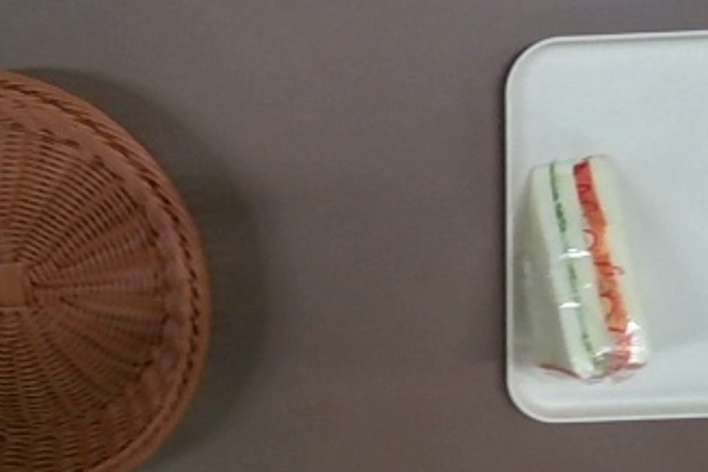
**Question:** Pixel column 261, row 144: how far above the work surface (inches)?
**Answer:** 0.0

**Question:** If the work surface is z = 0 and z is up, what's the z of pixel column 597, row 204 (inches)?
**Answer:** 1.2

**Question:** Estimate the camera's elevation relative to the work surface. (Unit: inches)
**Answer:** 21.9

